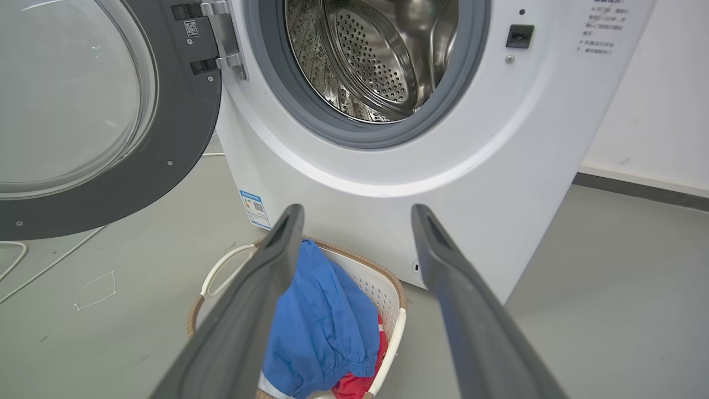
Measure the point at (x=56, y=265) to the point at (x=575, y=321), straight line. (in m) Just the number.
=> 1.234
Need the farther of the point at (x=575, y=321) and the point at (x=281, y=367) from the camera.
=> point at (x=575, y=321)
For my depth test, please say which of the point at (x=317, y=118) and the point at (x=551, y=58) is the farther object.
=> point at (x=317, y=118)
